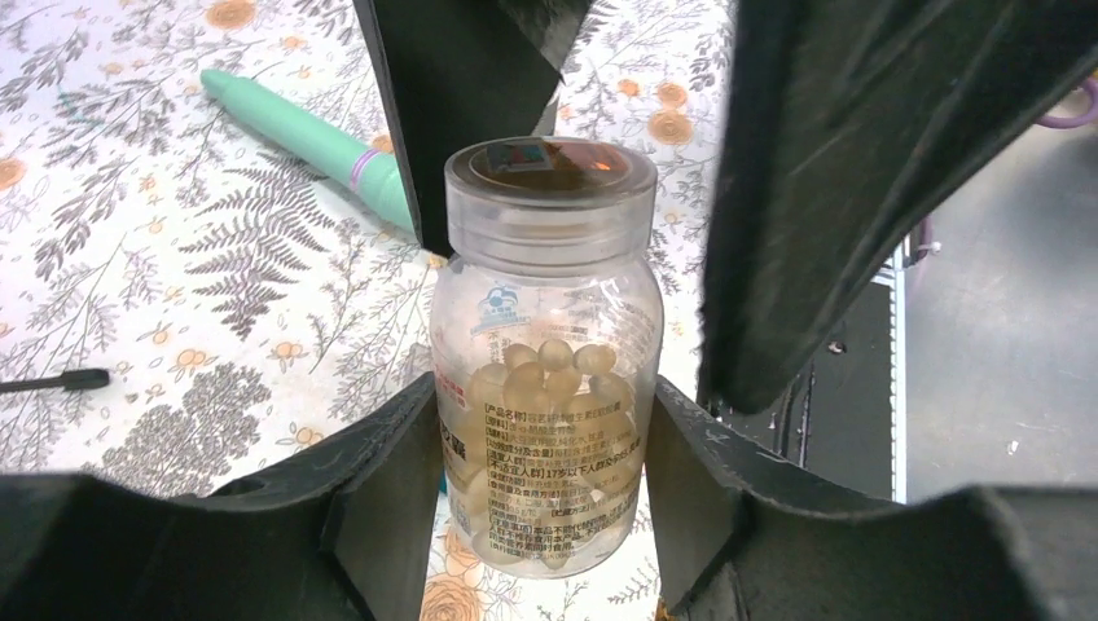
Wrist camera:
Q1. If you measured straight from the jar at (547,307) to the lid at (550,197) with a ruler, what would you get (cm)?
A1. approximately 1.9cm

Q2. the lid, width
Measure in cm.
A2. approximately 3.6cm

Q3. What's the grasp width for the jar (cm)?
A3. approximately 4.6cm

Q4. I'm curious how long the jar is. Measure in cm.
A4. approximately 9.7cm

